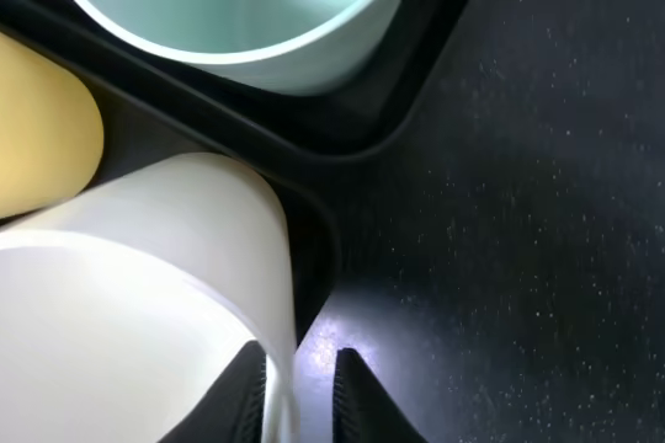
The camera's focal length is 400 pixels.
The yellow cup at pixel [6, 128], relative to the gripper: left side or right side?
left
In the wrist cam, what up/down offset separates the end effector's pointing axis from the tray at pixel [338, 123], in cm? Roughly is fine. Don't use digits.
up four centimetres
wrist cam: the yellow cup at pixel [6, 128] above or below the jaws' center line, how far
(in cm) Roughly is fine. Don't use digits.
up five centimetres
